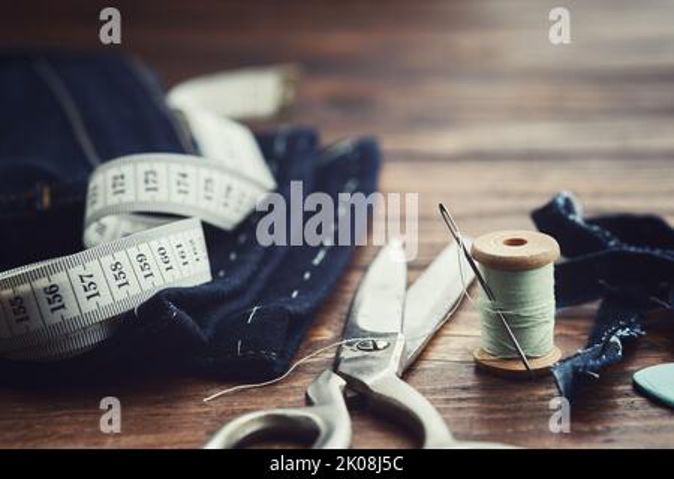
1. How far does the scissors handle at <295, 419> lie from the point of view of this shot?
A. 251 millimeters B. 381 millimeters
B. 381 millimeters
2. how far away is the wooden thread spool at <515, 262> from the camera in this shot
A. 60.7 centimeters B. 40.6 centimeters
B. 40.6 centimeters
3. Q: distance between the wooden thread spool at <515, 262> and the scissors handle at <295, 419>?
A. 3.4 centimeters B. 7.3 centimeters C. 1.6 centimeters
B. 7.3 centimeters
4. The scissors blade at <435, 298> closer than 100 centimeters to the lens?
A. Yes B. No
A. Yes
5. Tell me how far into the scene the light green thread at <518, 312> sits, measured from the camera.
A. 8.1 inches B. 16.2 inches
B. 16.2 inches
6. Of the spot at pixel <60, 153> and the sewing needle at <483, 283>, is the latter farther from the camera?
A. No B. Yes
A. No
